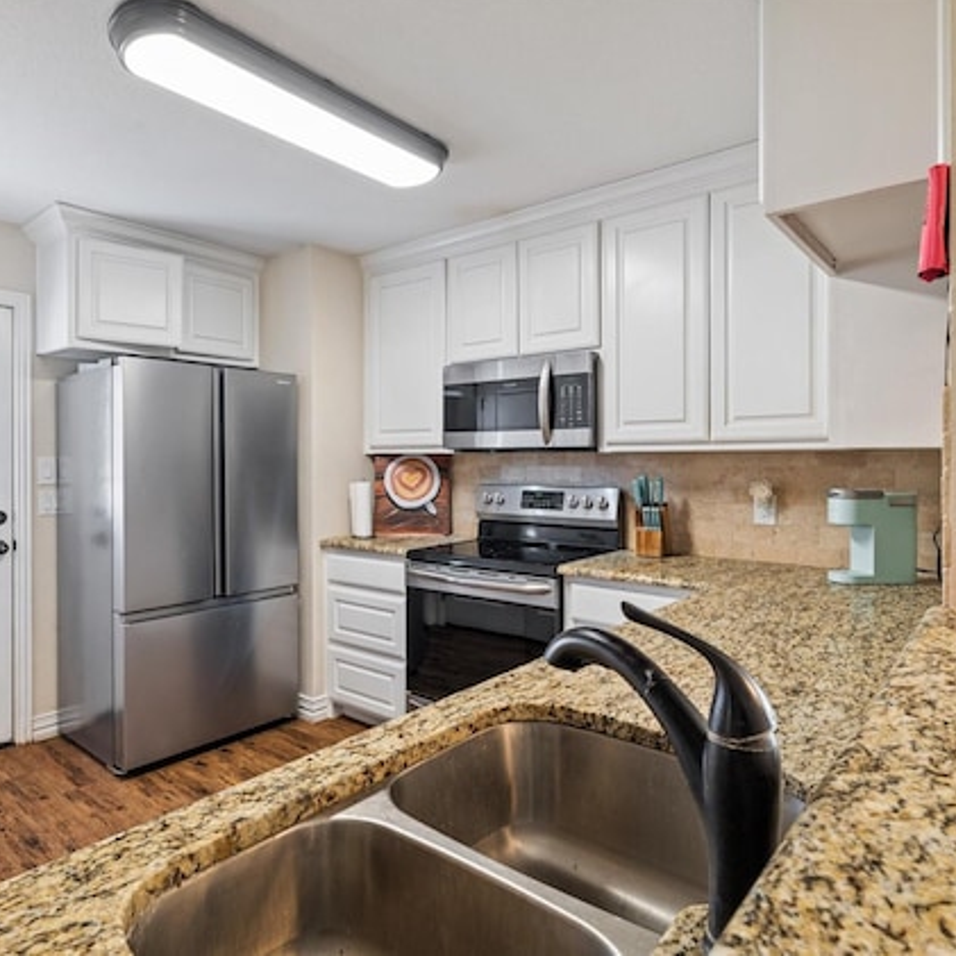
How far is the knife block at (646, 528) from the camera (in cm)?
272.9
